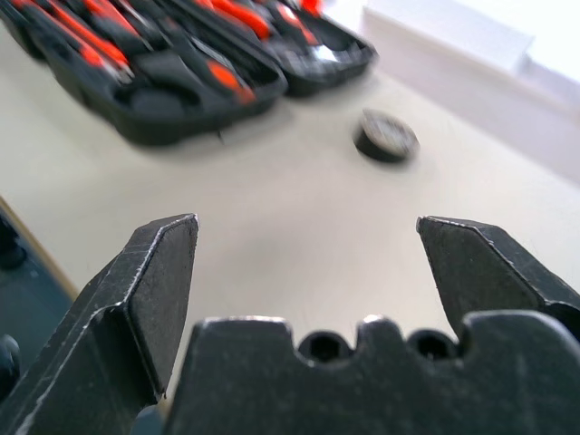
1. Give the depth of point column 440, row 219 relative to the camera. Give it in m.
0.093 meters or so.
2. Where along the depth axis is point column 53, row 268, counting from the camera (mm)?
I'd say 167 millimeters.
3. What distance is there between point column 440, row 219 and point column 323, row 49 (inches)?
I'd say 12.9 inches.
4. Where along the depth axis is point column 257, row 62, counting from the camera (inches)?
Somewhere near 12.0 inches.
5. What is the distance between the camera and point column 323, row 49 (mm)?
Around 372 millimeters.
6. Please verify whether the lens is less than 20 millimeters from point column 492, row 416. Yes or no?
no
